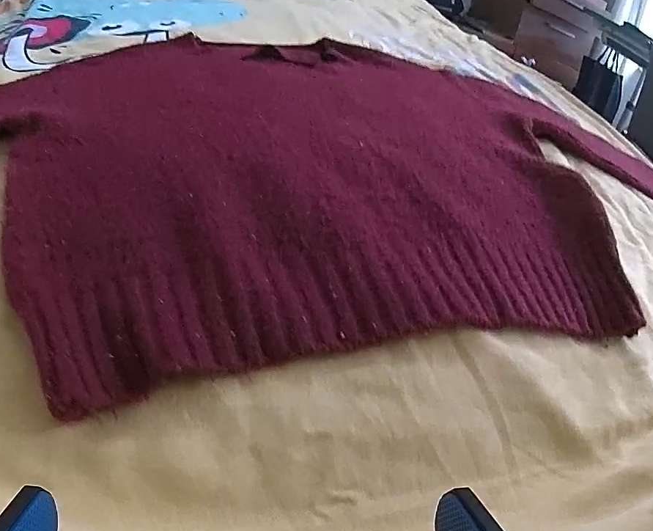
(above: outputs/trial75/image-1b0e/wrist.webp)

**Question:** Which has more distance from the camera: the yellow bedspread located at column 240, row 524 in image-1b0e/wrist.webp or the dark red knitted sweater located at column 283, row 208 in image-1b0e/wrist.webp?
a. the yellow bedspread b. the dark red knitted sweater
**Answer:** b. the dark red knitted sweater

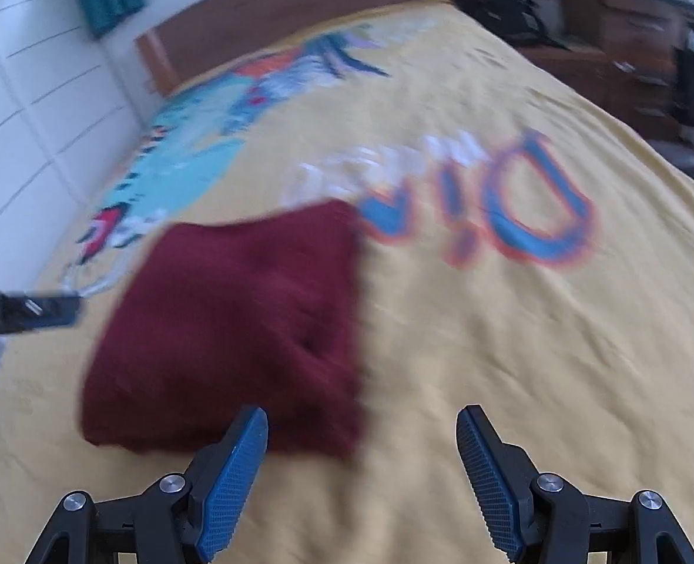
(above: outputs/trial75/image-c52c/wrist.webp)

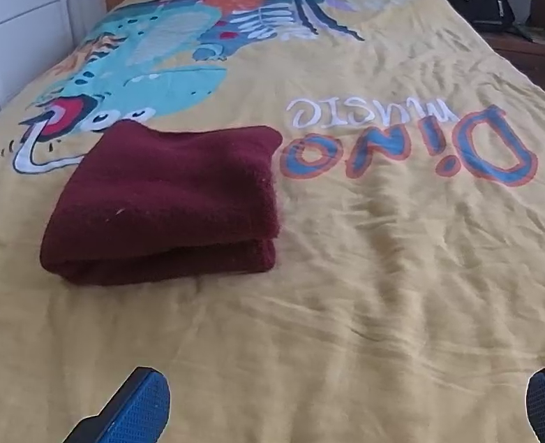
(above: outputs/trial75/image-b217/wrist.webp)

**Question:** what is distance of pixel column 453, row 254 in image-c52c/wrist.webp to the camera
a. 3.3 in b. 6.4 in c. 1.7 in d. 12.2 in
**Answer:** d. 12.2 in

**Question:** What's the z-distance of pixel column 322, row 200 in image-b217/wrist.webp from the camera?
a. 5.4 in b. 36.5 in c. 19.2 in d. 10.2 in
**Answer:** c. 19.2 in

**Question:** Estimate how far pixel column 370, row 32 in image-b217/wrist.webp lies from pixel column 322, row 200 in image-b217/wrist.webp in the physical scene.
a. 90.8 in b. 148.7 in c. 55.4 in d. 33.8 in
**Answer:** d. 33.8 in

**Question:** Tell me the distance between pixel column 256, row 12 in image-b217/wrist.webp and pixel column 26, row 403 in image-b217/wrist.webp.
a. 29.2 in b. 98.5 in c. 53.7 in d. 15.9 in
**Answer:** c. 53.7 in

